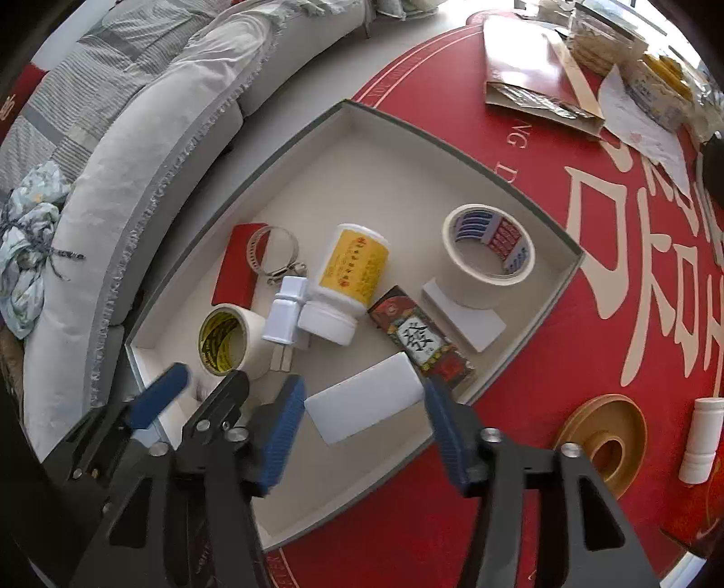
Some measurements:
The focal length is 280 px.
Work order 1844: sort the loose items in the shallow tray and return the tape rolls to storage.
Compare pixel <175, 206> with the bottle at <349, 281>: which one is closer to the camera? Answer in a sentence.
The bottle at <349, 281> is nearer.
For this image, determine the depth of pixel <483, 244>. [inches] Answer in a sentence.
I'd say 6.5 in.
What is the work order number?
The work order number is 1844.
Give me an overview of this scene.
A black gripper with blue fingertips is over a shallow, light-coloured tray that holds small items such as rolls of tape, a bottle with a yellow label and a metal hose clamp. The tray rests on a red surface with large pale characters, and a few other items sit around it. A grey sofa with a light cover is at the upper left.
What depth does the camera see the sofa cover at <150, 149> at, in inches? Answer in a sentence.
I'd say 18.1 in.
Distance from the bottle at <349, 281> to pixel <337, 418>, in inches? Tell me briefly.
Somewhere around 2.7 in.
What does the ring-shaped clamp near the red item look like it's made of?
Metal
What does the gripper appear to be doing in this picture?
Picking up or placing a small white block
